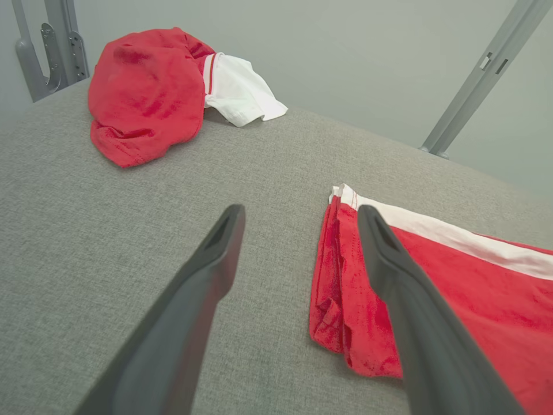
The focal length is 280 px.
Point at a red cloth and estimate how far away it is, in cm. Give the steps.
Location: (147, 88)
Edges: (90, 86), (203, 107)
Size in the image = sqrt((203 - 90)^2 + (107 - 86)^2) = 115 px
True size: about 12.0 cm
Distance from the camera = focal length * true size / size in the image = 280 * 12.0 / 115 = 29.2 cm
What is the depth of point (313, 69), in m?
0.644
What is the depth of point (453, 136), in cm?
69.9
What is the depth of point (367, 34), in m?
0.585
